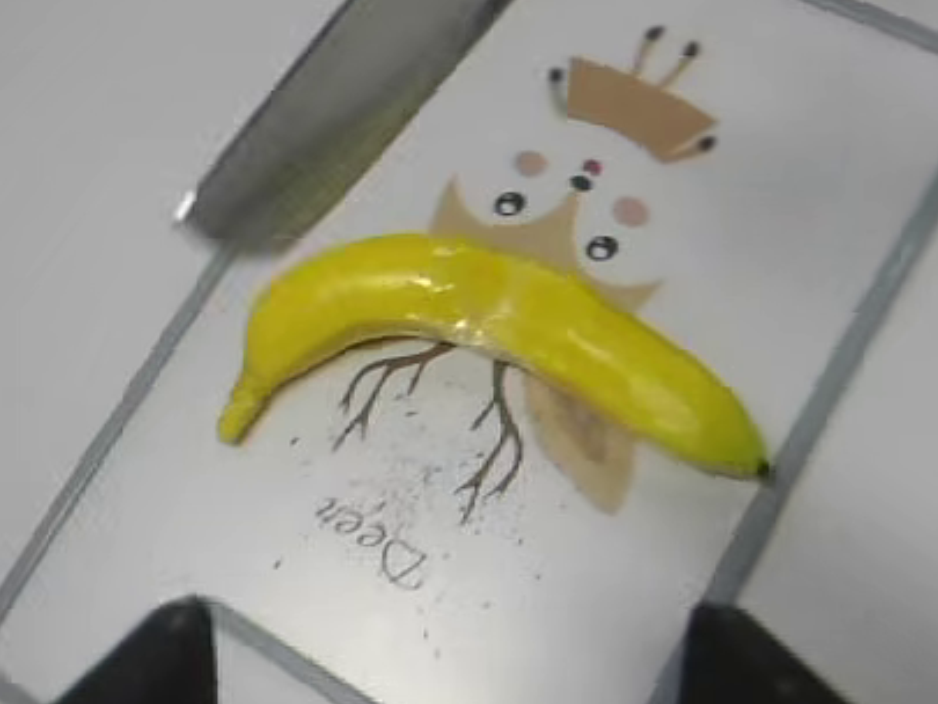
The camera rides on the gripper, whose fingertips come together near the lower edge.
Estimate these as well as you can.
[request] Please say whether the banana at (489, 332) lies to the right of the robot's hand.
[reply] yes
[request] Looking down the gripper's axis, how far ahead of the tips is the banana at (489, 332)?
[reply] 25.2 centimeters
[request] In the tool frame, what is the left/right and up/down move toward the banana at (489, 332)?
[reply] 1.7 centimeters to the right and 3.9 centimeters down
